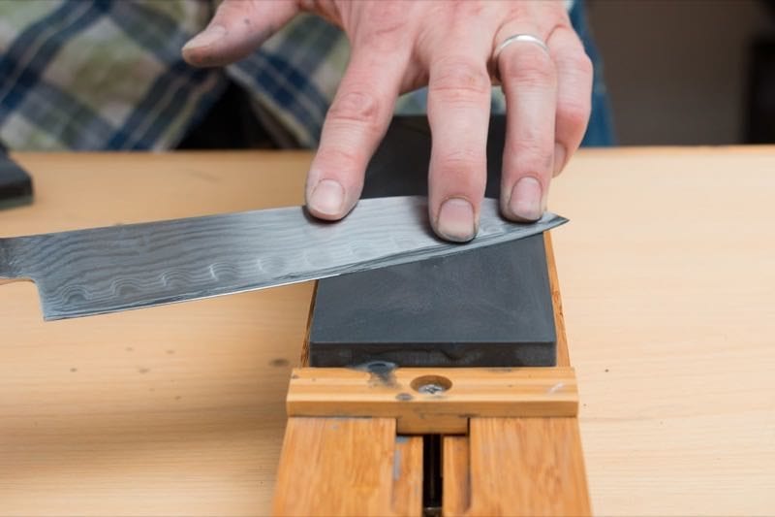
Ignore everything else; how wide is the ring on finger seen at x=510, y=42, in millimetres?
19 millimetres
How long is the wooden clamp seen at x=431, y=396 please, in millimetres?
81 millimetres
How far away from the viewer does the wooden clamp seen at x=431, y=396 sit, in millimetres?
372 millimetres
